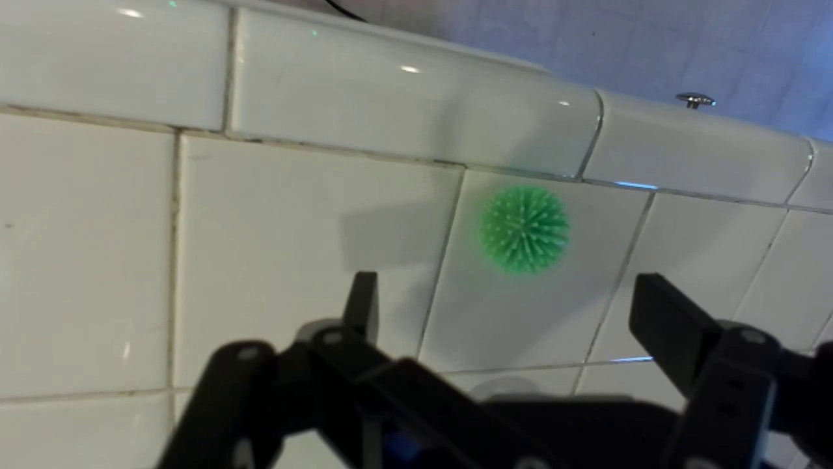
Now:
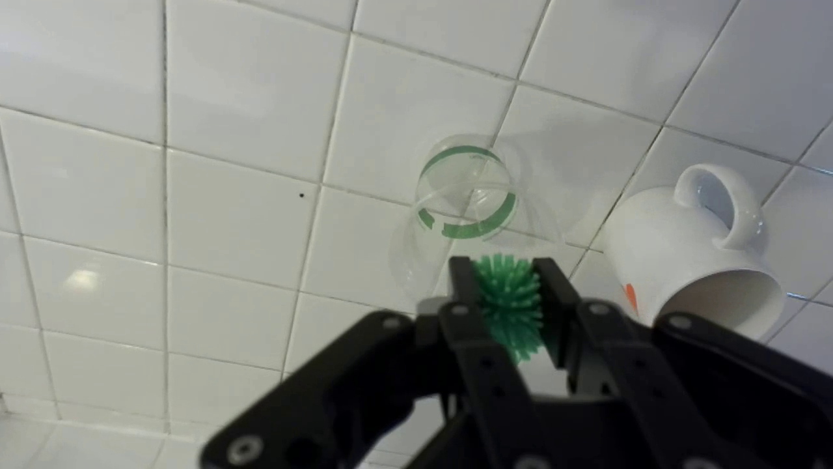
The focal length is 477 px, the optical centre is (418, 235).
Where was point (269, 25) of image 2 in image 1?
out of view
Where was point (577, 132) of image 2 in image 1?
hidden
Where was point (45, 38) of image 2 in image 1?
out of view
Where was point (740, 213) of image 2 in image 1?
out of view
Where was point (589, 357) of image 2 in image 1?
on the gripper
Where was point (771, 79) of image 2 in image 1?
[523, 296]
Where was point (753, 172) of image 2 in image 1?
[542, 387]
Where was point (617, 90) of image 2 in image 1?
hidden
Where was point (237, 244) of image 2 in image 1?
out of view
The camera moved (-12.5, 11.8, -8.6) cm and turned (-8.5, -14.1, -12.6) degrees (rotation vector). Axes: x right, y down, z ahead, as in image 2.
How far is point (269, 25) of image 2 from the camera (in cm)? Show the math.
In image 1: out of view, so can't triangulate
Depth by eye ≈ 29.5 cm
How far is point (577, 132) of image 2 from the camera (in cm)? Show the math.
In image 1: hidden, so can't triangulate
Depth by eye ≈ 33.7 cm
